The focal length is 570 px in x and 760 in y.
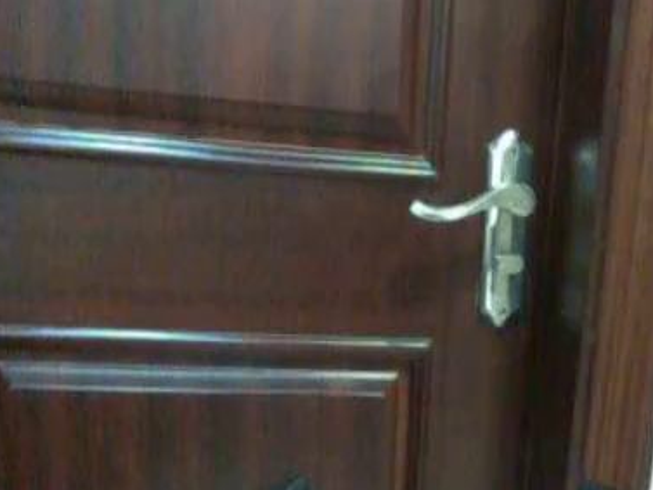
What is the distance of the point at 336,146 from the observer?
22.62 inches

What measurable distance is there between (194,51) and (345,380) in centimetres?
28.3

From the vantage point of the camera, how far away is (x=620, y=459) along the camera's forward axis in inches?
18.90

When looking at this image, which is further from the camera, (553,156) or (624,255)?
(553,156)

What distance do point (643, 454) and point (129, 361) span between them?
50.7 centimetres

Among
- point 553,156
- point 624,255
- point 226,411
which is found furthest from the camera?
point 226,411

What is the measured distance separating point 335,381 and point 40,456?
0.302 meters

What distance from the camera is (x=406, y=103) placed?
1.867 ft

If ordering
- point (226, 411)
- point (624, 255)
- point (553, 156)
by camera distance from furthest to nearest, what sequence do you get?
point (226, 411), point (553, 156), point (624, 255)

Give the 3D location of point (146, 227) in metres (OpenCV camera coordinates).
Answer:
(-0.171, -0.011, 0.585)

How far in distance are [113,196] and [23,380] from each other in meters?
0.167

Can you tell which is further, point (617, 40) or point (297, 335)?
point (297, 335)

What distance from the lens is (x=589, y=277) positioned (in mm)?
489

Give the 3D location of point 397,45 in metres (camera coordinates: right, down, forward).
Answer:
(0.072, -0.146, 0.563)

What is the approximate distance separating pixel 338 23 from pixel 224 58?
111 mm

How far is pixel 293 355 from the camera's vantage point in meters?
0.600

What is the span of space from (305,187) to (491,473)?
31.7cm

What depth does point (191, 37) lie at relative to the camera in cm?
56.5

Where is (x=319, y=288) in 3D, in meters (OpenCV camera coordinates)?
(-0.005, 0.034, 0.591)

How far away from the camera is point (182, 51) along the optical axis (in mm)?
567

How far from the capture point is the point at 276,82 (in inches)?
22.39

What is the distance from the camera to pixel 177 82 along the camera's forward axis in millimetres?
570

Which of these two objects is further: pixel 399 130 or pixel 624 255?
pixel 399 130
